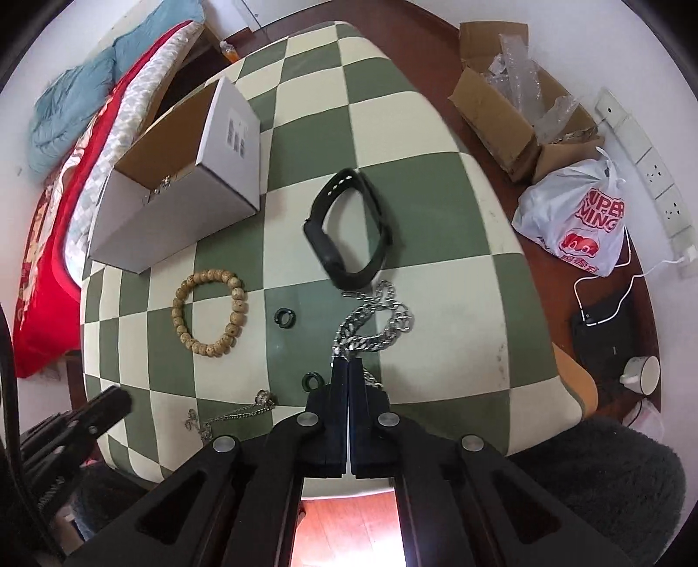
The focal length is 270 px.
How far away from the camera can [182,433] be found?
0.590 ft

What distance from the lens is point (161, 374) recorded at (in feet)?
0.644

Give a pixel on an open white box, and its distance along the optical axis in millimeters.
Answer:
[175, 205], 153 millimeters

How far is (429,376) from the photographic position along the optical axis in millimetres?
140

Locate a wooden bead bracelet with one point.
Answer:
[210,313]

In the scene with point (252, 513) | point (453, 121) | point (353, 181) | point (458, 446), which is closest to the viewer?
point (252, 513)

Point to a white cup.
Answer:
(641, 375)

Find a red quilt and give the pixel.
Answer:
(53, 244)

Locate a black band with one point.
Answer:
[347,229]

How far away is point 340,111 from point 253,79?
0.173 m

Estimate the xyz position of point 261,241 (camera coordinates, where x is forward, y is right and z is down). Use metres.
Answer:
(0.186, -0.061, -0.040)

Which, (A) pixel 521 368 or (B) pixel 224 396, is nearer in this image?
(A) pixel 521 368

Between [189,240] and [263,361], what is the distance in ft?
0.417

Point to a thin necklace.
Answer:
[236, 412]

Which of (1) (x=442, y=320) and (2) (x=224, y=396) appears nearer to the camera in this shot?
(1) (x=442, y=320)

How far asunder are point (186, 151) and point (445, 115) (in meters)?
0.736

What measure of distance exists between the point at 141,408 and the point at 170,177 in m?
0.259

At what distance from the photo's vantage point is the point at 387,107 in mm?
180

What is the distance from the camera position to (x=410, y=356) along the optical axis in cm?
14.5

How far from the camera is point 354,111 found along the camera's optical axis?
7.39 inches

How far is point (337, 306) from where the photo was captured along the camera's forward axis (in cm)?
16.2

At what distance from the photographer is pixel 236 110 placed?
0.550 ft

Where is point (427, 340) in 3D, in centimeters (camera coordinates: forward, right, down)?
(14.4, 4.5, 2.5)
